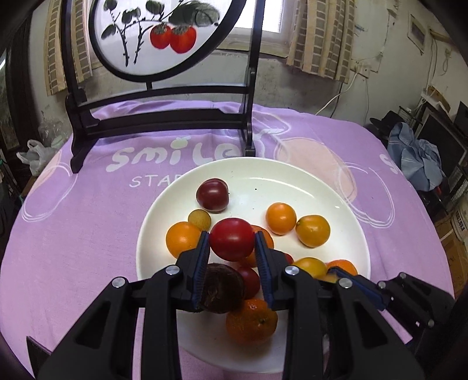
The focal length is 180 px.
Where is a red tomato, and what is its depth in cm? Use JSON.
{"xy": [231, 236], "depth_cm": 11.0}
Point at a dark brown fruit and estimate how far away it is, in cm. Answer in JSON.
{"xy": [223, 292], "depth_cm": 11.9}
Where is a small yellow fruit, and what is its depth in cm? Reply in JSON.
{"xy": [199, 218], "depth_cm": 18.6}
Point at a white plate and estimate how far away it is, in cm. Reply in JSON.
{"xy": [257, 182], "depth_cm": 24.8}
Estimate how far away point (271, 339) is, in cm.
12.3
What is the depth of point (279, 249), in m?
0.193
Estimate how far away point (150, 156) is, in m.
0.280
